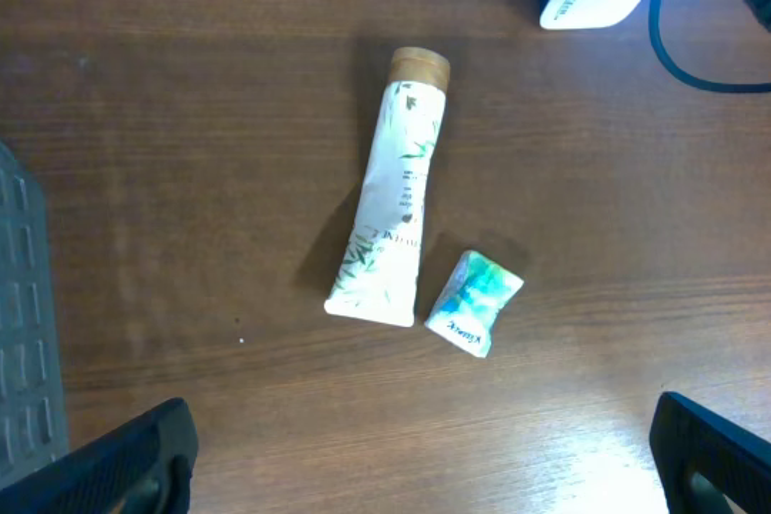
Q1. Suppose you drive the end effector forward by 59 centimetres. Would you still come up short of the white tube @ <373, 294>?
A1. No.

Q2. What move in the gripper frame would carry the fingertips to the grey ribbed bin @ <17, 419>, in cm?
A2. Left by 22.8 centimetres, down by 12.1 centimetres, forward by 11.9 centimetres.

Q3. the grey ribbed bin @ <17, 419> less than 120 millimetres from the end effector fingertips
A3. No.

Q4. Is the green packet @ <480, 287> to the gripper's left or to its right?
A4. Right.

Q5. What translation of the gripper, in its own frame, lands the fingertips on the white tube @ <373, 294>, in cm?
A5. Left by 4.1 centimetres, down by 10.9 centimetres, forward by 23.5 centimetres.

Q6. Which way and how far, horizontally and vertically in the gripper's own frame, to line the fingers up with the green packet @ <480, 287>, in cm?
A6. Right by 4.2 centimetres, down by 10.9 centimetres.

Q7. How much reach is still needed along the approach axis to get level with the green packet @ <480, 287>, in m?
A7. 0.247 metres.

